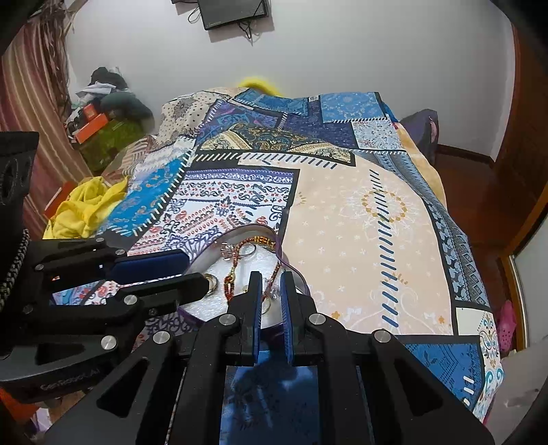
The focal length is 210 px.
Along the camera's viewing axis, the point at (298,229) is 0.210 m out.
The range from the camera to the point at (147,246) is 0.223 m.
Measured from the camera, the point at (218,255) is 0.179 m away.
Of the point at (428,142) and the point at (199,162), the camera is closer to the point at (199,162).
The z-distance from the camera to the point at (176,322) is 0.157 m.
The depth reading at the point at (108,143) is 1.145 m.
